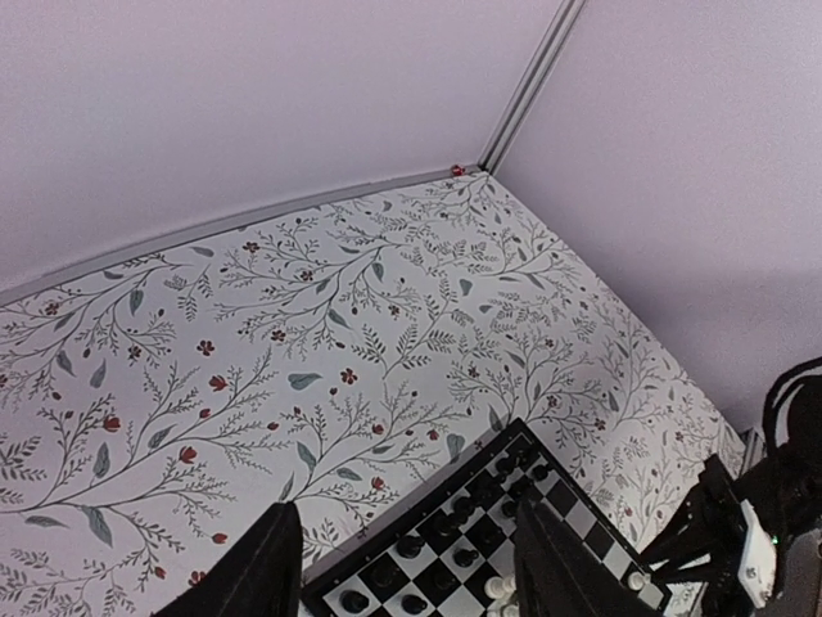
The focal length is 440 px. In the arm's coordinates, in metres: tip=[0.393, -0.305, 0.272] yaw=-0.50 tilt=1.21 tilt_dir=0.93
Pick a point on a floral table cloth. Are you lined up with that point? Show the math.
Floral table cloth: pixel (312, 356)
Going straight down, the gripper lands at: (289, 591)
Error right in the picture ~ -0.005 m (as if seen from straight overhead; perspective puts the point's pixel right of the landing spot)
Error up in the picture ~ 0.222 m
Picture right, in the arm's axes = (cos(yaw), sin(yaw)) = (cos(-0.50), sin(-0.50)) = (0.878, -0.479)
Picture up, in the arm's axes = (-sin(yaw), cos(yaw)) = (0.479, 0.878)
Move = error right * picture right + error up * picture up = -0.005 * (0.878, -0.479) + 0.222 * (0.479, 0.878) = (0.102, 0.197) m
New position = tip + move = (0.393, -0.305) + (0.102, 0.197) = (0.495, -0.108) m
Length of the move = sqrt(0.102**2 + 0.197**2) = 0.222 m
Lined up (within 0.02 m)? 0.222 >= 0.02, so no
